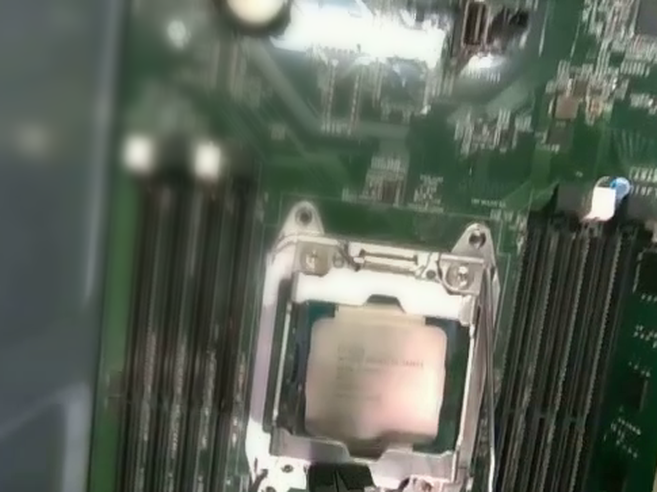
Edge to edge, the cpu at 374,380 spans 2 inches.
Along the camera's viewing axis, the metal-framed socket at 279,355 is 7 inches out.
